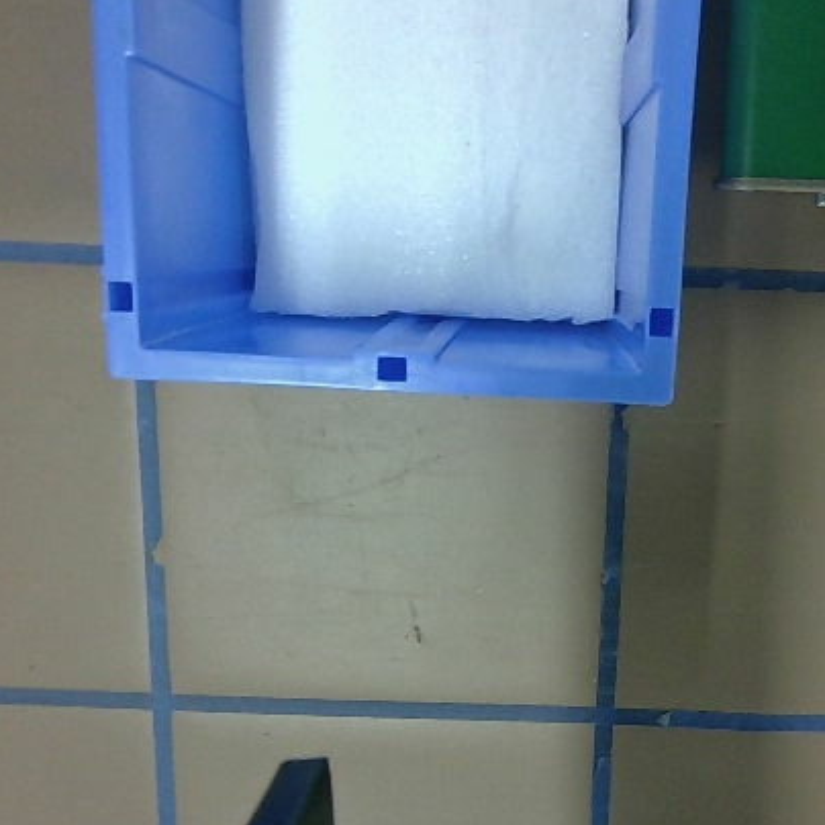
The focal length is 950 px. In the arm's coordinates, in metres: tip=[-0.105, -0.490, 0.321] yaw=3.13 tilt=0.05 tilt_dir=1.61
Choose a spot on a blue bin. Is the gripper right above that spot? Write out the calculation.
Blue bin: pixel (174, 150)
Where the gripper would land: (567, 447)
Error right in the image ≈ -0.147 m
Error up in the image ≈ 0.135 m
Image right, in the arm's axes = (cos(yaw), sin(yaw)) = (cos(3.13), sin(3.13)) = (-1.000, 0.012)
Image up, in the arm's axes = (-sin(yaw), cos(yaw)) = (-0.012, -1.000)
Move = error right × image right + error up × image up = -0.147 × (-1.000, 0.012) + 0.135 × (-0.012, -1.000) = (0.145, -0.137) m
Goal = tip + move = (-0.105, -0.490) + (0.145, -0.137) = (0.040, -0.627) m
Distance to move = √(0.145² + (-0.137)²) = 0.199 m
Lined up (within 0.02 m)? 0.199 ≥ 0.02, so no
